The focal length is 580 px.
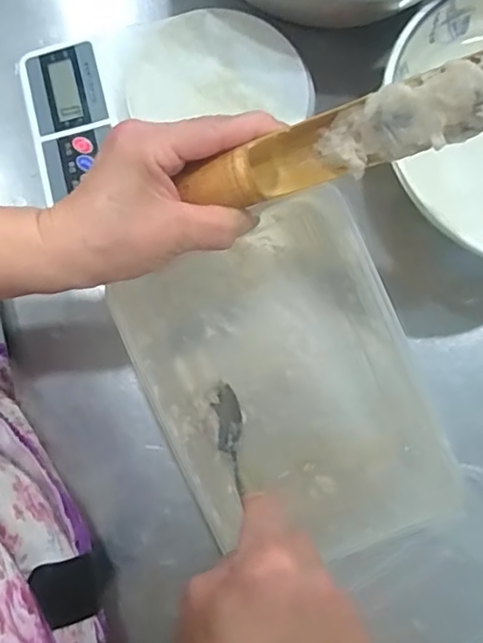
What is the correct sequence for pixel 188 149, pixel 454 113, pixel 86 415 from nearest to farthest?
pixel 454 113
pixel 188 149
pixel 86 415

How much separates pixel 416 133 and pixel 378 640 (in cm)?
33.8

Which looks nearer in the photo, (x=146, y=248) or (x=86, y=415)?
(x=146, y=248)

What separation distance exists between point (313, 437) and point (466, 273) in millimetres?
183

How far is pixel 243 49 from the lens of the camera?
434 mm

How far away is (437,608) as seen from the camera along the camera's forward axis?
429mm

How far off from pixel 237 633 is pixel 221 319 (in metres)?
0.20

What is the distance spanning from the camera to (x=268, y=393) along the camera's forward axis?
1.322ft

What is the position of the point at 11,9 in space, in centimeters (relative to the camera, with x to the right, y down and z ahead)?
(-19.5, -26.5, 46.0)

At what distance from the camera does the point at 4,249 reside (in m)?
0.28

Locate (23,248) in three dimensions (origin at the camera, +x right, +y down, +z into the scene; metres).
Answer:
(-0.108, -0.037, 0.277)

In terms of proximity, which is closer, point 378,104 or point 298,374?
point 378,104

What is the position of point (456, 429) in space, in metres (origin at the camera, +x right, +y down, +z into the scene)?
(0.159, 0.079, 0.449)

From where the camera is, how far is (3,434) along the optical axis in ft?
1.12

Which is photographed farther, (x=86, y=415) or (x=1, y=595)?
(x=86, y=415)

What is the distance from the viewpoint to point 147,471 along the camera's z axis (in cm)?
42.0

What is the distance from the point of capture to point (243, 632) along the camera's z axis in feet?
0.82

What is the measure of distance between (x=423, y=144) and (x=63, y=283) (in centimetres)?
18.4

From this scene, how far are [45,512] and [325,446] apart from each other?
0.19m

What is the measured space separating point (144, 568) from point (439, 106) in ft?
1.16

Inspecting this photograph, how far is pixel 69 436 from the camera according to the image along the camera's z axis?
1.390ft

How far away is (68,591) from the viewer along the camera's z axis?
0.963 feet

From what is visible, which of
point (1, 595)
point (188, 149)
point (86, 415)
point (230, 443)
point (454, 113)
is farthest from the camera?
point (86, 415)
